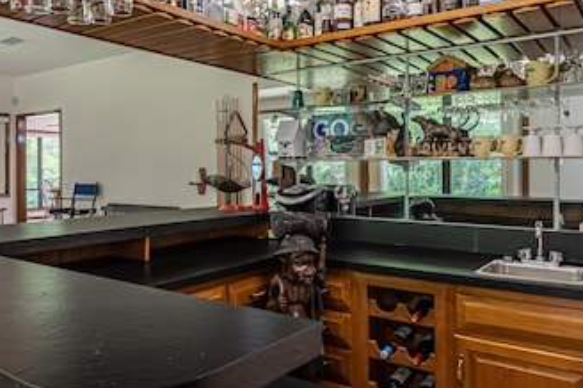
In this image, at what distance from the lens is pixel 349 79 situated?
3.50 m

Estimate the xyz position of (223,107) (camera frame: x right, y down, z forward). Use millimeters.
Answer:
(-750, -936, 5551)

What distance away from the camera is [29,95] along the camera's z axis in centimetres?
821

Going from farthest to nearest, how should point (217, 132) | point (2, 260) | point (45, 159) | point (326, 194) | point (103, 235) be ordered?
point (45, 159), point (217, 132), point (326, 194), point (103, 235), point (2, 260)

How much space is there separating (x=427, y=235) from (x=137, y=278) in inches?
61.8

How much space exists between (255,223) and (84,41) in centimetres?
439

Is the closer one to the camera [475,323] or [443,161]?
[475,323]

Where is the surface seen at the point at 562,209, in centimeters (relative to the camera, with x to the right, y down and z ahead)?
(132, 7, 271)

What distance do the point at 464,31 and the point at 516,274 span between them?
1194mm

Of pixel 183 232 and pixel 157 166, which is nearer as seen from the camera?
pixel 183 232

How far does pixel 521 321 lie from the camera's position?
2.11 metres

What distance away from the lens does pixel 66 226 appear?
90.1 inches

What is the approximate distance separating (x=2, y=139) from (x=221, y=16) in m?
7.34

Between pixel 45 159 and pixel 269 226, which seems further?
pixel 45 159

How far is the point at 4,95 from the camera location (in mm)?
8331

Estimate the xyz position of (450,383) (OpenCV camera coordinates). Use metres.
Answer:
(0.65, 0.78, 2.29)

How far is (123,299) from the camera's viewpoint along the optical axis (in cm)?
105

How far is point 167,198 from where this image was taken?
6461mm

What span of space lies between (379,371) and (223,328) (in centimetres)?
187

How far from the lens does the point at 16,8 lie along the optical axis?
2.01 m

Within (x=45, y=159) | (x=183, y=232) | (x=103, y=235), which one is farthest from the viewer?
(x=45, y=159)

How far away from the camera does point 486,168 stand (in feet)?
9.86

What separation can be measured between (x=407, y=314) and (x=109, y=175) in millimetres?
5604
